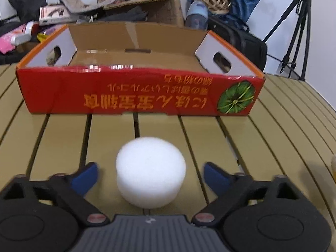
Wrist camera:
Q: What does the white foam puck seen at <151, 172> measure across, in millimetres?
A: 58 millimetres
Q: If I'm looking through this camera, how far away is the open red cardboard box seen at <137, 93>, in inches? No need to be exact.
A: 9 inches
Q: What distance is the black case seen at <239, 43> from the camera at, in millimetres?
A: 405 millimetres
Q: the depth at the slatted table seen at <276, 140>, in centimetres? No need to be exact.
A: 24 centimetres
